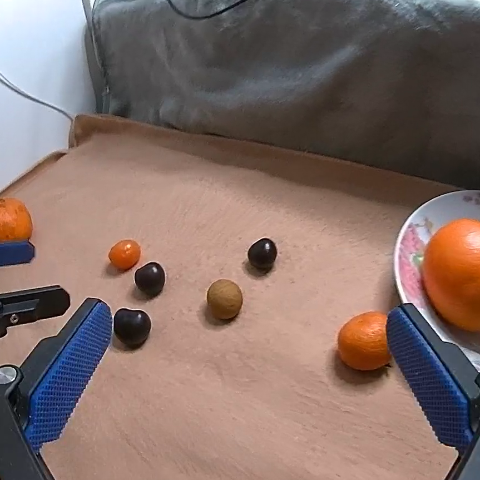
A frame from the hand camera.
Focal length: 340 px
Pushing the mandarin to the tiny orange fruit at pixel (125, 255) moves it, in depth from the camera, farther
For it to be horizontally centred in the picture, the mandarin would have to travel to the left.
Moving the mandarin over to the tiny orange fruit at pixel (125, 255) requires a horizontal shift in the frame to the left.
If the brown round fruit at pixel (223, 299) were picked up and set down at the tiny orange fruit at pixel (125, 255), it would have traveled across the image to the left.
The tiny orange fruit at pixel (125, 255) is the target; the vertical direction the mandarin needs to travel in the image is up.
